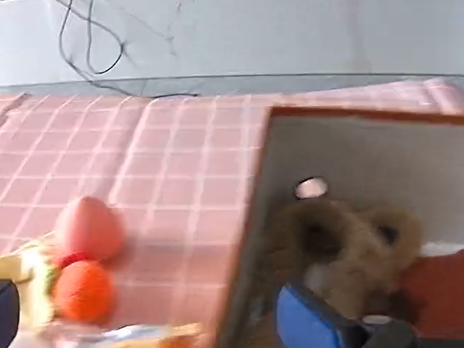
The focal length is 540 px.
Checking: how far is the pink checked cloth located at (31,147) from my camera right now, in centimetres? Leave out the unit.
59.2
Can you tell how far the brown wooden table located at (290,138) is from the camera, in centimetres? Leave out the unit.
not in the image
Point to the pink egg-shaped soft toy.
(91,229)
